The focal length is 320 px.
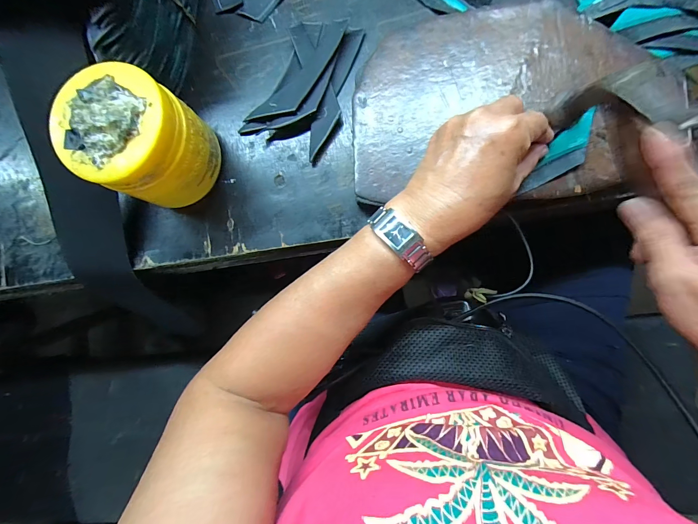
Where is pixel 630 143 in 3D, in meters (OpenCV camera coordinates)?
(0.192, -0.081, 0.221)

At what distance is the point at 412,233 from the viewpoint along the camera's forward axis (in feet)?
0.74

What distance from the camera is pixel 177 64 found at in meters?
0.32

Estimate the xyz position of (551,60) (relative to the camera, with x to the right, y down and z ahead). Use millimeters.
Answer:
(175, -174, 280)

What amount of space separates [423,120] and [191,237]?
251 mm

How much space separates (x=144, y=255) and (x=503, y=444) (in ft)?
1.16

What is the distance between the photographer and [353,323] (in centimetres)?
25.0

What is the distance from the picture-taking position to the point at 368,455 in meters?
0.20

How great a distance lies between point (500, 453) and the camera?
20.9 centimetres

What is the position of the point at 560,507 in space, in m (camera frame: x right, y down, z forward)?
(0.107, 0.124, 0.163)

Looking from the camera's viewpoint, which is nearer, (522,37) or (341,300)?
(341,300)

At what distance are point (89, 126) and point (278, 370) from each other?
0.22 metres

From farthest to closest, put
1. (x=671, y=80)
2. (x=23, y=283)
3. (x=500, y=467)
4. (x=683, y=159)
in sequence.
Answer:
(x=23, y=283), (x=671, y=80), (x=683, y=159), (x=500, y=467)

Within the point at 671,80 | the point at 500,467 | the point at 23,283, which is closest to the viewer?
the point at 500,467

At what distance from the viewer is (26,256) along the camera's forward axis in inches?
13.46

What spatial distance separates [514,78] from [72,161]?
362mm

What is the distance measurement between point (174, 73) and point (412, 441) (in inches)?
15.18

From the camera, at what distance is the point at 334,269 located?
0.24 m

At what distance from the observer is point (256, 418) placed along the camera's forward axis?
23.1cm

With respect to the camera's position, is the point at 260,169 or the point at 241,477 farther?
the point at 260,169

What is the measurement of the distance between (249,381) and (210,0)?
37.8 cm

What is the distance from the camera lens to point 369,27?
31.8 cm

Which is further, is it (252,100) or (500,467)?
(252,100)
